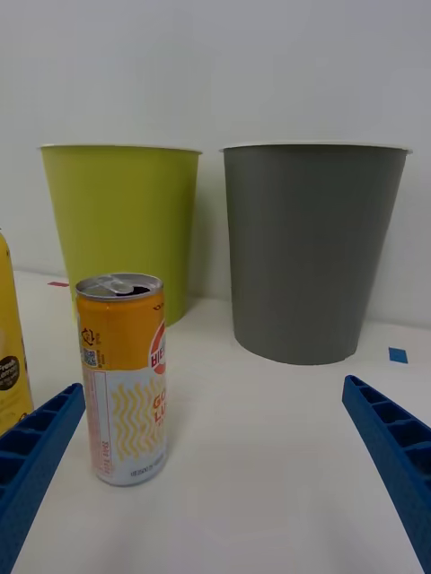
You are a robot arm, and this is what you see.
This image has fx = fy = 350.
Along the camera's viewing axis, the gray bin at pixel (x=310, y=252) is 348 mm out.
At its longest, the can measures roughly 139 mm.
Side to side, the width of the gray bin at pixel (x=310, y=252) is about 165 mm.
